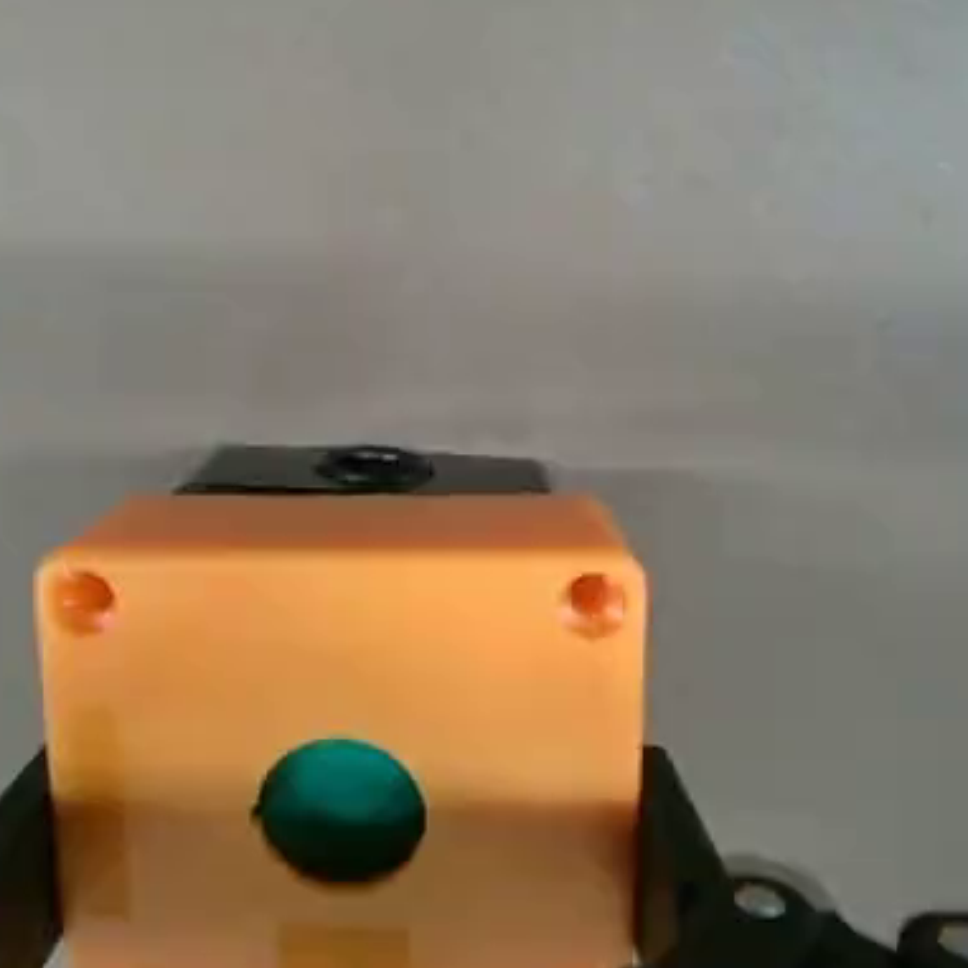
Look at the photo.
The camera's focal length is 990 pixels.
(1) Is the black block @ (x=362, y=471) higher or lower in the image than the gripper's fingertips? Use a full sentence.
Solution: In the image, the black block @ (x=362, y=471) appears higher than the gripper's fingertips.
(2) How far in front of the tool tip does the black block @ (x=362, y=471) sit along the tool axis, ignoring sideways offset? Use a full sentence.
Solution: Measured along the approach axis, the fingertips are short of the black block @ (x=362, y=471) by 3.7 centimetres.
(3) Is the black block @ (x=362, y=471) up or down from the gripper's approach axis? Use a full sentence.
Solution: In the gripper's frame, pointing straight at the black block @ (x=362, y=471) requires the gripper to move up.
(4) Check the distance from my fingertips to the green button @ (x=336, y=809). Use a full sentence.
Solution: From the end effector fingertips to the green button @ (x=336, y=809) it is 2.6 centimetres.
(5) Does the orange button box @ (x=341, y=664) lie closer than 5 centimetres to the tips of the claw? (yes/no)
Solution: Yes.
